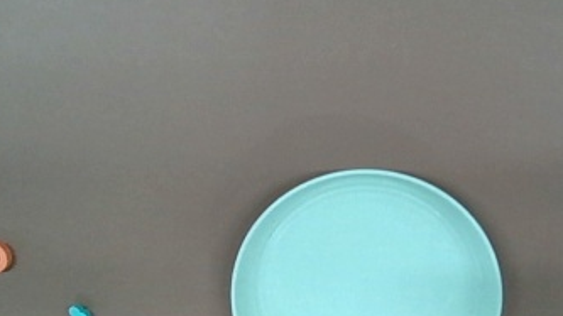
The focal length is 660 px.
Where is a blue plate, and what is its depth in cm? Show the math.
Location: (369, 279)
Edge pixels: (232, 294), (501, 294)
Size in pixels = 501 - 232 = 269 px
Real size ≈ 19.7 cm
Distance from the camera = focal length · real size / size in pixels = 660 · 19.7 / 269 = 48.3 cm
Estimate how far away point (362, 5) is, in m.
0.453
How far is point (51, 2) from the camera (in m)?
0.463
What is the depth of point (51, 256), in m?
0.510
